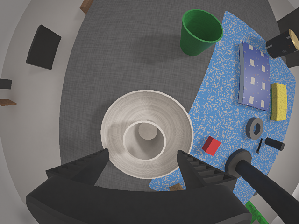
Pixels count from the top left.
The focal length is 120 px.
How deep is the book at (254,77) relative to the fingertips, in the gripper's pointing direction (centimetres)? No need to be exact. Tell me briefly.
9 centimetres more.

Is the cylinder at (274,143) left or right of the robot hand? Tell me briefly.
Confirmed: right.

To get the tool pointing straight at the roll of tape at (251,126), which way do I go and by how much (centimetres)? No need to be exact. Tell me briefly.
Move 27 centimetres to the right and 1 centimetre up.

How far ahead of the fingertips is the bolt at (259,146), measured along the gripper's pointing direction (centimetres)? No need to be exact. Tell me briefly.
Roughly 10 centimetres ahead of the tips.

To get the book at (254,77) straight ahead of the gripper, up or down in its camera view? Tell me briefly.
I'd say up.

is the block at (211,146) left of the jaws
No.

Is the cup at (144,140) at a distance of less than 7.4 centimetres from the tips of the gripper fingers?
No.

